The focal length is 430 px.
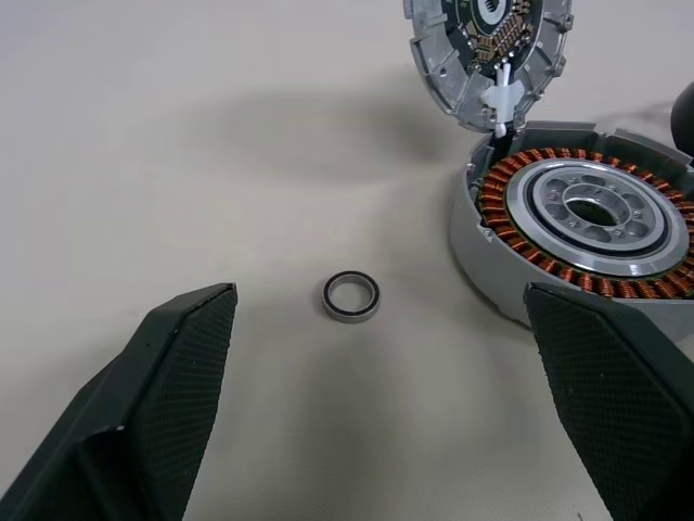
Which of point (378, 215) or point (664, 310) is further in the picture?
point (378, 215)

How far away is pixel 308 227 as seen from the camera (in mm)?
169

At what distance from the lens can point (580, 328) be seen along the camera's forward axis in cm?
7.9

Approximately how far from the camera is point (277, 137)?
0.206 metres

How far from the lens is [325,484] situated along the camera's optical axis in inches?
4.31

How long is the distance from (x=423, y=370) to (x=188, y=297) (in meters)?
0.075

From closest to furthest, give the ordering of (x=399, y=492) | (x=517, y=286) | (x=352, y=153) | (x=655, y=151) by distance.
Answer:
(x=399, y=492) < (x=517, y=286) < (x=655, y=151) < (x=352, y=153)

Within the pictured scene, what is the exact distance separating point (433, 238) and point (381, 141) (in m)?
0.064

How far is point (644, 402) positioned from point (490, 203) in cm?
9.7

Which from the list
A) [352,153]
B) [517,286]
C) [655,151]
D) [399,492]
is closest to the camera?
[399,492]

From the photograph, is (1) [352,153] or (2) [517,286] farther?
(1) [352,153]

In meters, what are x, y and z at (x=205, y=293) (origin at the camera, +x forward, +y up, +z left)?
(0.090, -0.007, 0.030)

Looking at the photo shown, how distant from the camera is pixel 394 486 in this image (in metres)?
0.110

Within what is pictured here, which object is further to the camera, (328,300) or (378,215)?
(378,215)

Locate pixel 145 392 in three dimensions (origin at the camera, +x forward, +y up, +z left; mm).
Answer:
(61, -19, 29)

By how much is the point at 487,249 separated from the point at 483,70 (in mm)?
72

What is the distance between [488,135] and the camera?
0.536 ft

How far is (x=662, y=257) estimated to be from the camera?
5.19 inches

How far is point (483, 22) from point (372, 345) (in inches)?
4.85

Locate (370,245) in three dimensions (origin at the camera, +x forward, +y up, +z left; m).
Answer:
(0.163, 0.006, -0.009)

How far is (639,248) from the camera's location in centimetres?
13.3

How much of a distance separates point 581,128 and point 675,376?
13.7 centimetres

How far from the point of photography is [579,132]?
0.170m
